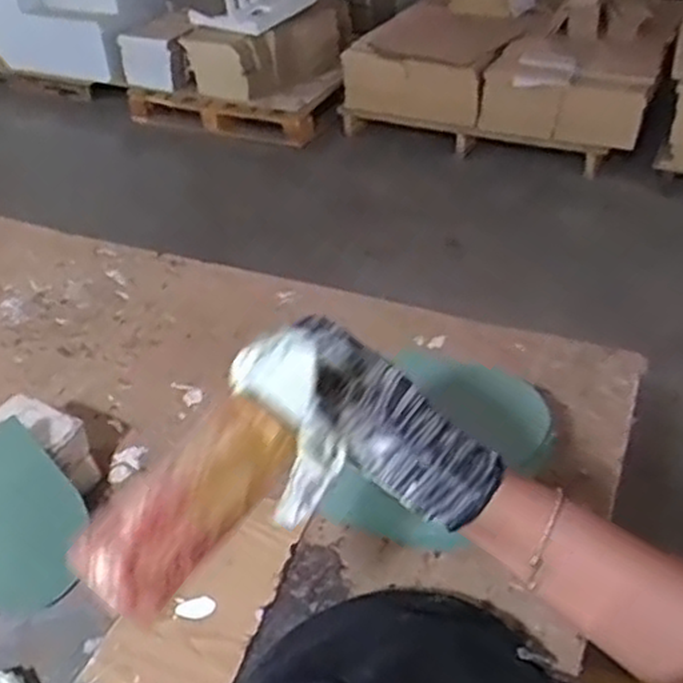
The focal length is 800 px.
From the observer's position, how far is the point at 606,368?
43.12 inches

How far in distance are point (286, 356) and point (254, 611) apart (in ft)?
1.51

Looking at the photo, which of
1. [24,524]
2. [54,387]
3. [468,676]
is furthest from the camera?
[54,387]

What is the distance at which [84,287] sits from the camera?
4.324ft

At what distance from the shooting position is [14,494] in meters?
0.81

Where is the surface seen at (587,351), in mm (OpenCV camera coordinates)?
(328, 13, 1118)

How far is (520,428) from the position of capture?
854 mm

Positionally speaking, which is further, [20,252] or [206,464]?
[20,252]

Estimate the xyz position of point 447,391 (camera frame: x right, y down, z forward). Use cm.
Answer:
(10.9, 5.3, 86.1)

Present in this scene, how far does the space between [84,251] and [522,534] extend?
1160mm

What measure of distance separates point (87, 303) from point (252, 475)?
946 mm

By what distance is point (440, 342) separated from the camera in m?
1.12

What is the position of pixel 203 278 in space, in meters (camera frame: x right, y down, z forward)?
(-0.230, -0.104, 1.302)

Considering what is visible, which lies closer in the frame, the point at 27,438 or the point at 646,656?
the point at 646,656

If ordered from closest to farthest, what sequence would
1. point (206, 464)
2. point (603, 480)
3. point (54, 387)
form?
point (206, 464)
point (603, 480)
point (54, 387)

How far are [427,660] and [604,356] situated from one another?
56.7 centimetres

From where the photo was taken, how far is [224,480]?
1.362 feet

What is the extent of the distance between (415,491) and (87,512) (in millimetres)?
534

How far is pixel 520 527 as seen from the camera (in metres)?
0.44

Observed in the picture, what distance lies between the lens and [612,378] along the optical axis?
1.08 metres

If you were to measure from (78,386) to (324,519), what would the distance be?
1.392ft

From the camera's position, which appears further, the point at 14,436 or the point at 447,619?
the point at 14,436

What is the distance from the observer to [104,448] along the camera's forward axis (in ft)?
3.31
